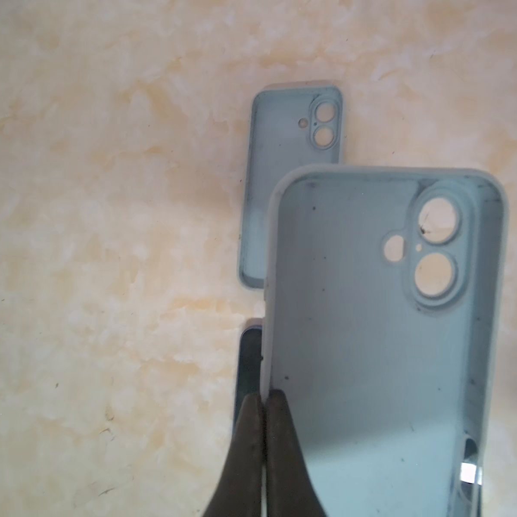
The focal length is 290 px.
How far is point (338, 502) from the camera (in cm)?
10.4
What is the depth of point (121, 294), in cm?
26.1
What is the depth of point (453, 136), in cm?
20.7
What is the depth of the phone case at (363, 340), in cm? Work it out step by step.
True size ≈ 7.5 cm
Edges: (264, 335), (492, 347)
Size in pixels = √((492 - 264)² + (347 - 335)²) = 228 px
Distance from the camera = focal length · true size / size in pixels = 290 · 7.5 / 228 = 9.5 cm
